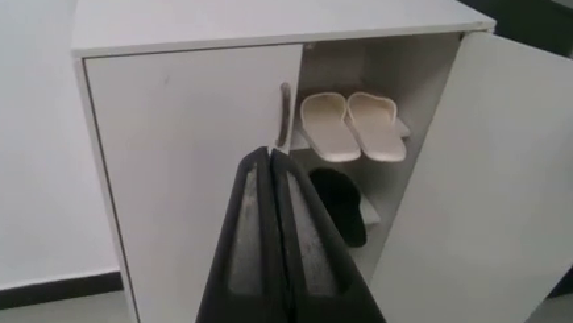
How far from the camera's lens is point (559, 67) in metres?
0.511

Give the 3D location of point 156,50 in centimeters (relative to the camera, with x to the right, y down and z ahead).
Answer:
(-13.0, -11.0, 41.9)

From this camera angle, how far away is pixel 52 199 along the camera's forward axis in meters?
0.799

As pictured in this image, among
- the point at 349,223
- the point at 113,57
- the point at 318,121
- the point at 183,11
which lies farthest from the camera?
the point at 349,223

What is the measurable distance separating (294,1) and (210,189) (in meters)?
0.258

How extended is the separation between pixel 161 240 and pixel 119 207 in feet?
0.297

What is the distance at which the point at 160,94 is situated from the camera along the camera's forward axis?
451 millimetres

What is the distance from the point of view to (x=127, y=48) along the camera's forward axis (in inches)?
15.95

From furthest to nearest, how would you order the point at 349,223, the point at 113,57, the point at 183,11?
the point at 349,223, the point at 183,11, the point at 113,57

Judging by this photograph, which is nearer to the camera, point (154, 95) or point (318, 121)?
point (154, 95)

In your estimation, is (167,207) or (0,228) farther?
(0,228)

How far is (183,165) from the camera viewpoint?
519 mm

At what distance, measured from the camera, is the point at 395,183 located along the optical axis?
30.63 inches

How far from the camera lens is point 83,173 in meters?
0.787

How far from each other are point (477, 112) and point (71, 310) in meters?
0.930

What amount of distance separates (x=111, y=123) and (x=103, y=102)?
0.027 m

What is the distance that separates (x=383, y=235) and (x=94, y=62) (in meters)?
0.612

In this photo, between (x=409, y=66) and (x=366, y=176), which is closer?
(x=409, y=66)

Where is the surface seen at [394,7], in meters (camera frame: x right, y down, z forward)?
(0.130, -0.189, 0.557)

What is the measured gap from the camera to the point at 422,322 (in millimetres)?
813

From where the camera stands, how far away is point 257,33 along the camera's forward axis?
45.4 centimetres

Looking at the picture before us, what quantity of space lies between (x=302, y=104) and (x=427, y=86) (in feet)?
0.602

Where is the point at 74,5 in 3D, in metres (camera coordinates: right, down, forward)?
(-0.315, -0.232, 0.615)
